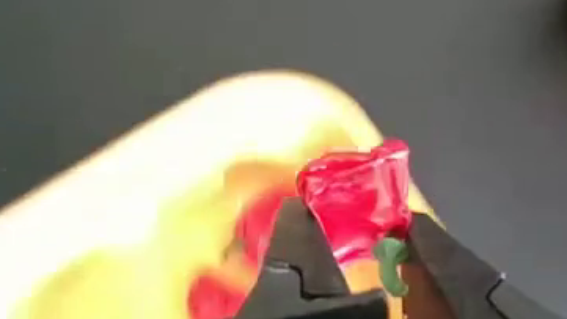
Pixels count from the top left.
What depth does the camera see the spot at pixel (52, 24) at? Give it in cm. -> ~24.5 cm
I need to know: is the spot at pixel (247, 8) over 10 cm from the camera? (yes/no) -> yes
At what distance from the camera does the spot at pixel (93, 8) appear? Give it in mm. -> ~247 mm
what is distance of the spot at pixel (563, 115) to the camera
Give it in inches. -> ~9.9 in
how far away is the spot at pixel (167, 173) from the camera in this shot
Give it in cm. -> ~19.1 cm
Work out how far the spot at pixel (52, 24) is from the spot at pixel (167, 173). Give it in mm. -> ~106 mm
